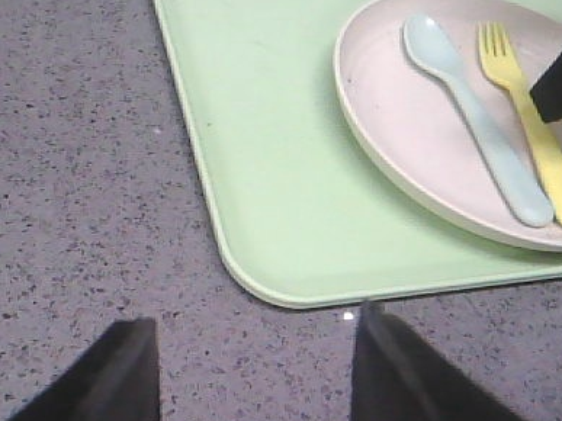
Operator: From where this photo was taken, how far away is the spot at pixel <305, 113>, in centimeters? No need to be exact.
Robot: It's 40 cm away.
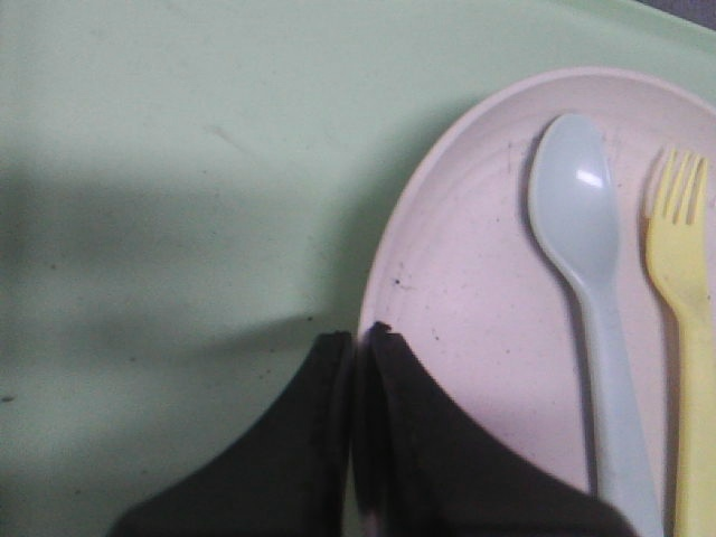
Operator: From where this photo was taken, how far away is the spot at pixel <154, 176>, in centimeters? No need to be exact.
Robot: It's 14 cm away.
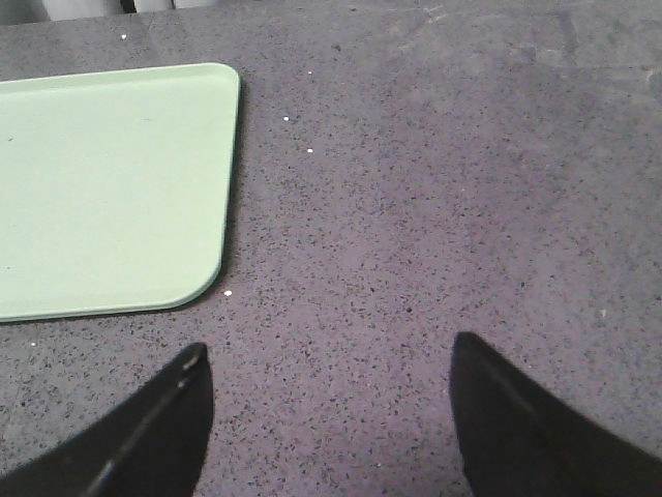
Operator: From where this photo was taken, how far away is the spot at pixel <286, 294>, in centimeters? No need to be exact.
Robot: It's 33 cm away.
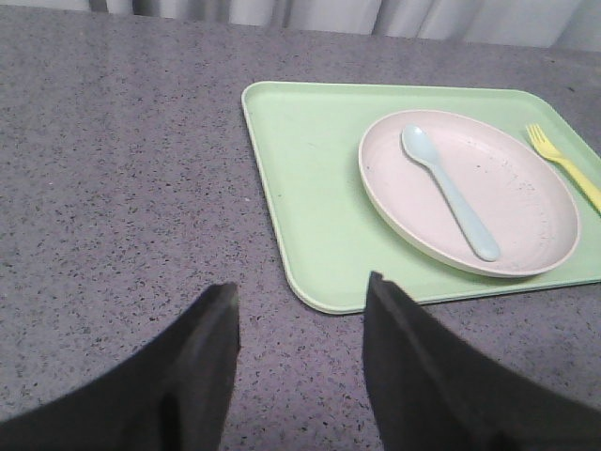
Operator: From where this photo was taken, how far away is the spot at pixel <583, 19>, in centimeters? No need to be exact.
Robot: It's 71 cm away.
